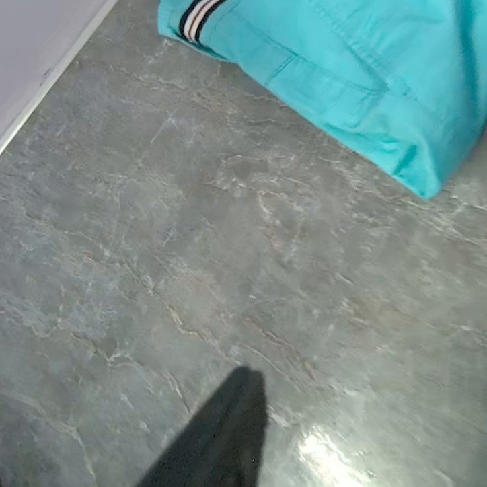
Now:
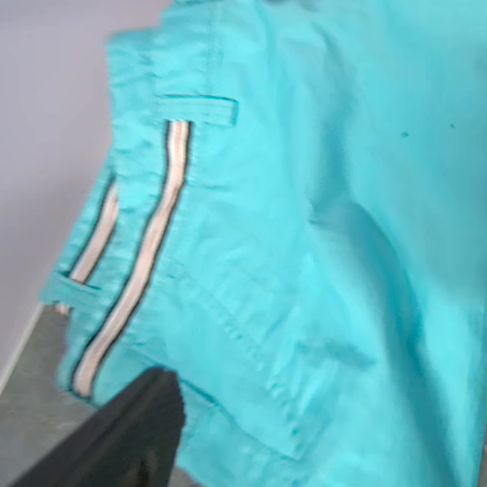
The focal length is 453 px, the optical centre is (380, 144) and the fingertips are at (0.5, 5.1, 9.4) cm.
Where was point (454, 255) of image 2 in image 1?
out of view
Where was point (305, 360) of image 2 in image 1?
[385, 25]
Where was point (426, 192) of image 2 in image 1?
out of view
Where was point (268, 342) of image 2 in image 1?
[352, 19]
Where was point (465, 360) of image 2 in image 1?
out of view
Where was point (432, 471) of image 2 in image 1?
[466, 93]
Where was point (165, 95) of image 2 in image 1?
out of view
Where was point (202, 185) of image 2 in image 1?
out of view
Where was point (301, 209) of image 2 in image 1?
out of view
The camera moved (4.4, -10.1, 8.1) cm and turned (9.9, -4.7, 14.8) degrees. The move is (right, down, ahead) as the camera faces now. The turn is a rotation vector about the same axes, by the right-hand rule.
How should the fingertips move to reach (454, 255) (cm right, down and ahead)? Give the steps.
Match in image 1: out of view, so can't triangulate
Depth by eye ≈ 17.1 cm
Right of the camera ≈ 2.8 cm
Down from the camera ≈ 3.9 cm
Offset = (right, down, depth) - fingertips = (2.8, 3.9, 17.1) - (0.5, 5.1, 9.4) = (2.3, -1.2, 7.7) cm
If I closed now, would that point be between the fingertips? no
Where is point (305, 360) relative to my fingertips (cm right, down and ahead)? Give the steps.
Match in image 1: (385, 25)
Lens distortion: small, but non-square pixels can throw off triangulation
Depth by eye ≈ 18.4 cm
Right of the camera ≈ -3.0 cm
Down from the camera ≈ 8.2 cm
Offset = (right, down, depth) - fingertips = (-3.0, 8.2, 18.4) - (0.5, 5.1, 9.4) = (-3.5, 3.1, 9.0) cm
If I closed now, would that point be between the fingertips? no
